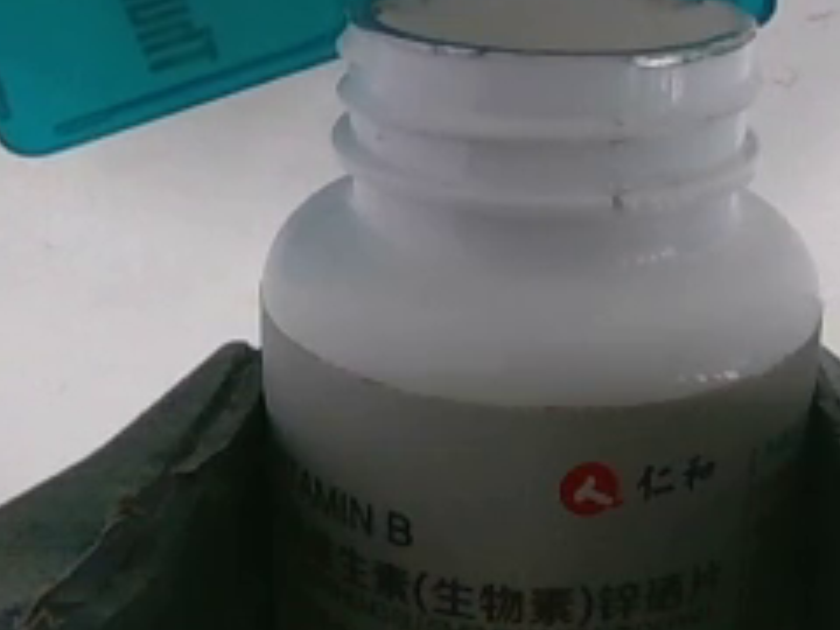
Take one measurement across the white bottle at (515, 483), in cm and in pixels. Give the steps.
Real size: about 4.3 cm
Endpoints: (278, 483), (789, 483)
Size in the image = 789 - 278 = 511 px
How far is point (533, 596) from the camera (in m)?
0.11
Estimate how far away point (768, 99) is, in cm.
18.4
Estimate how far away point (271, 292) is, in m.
0.12
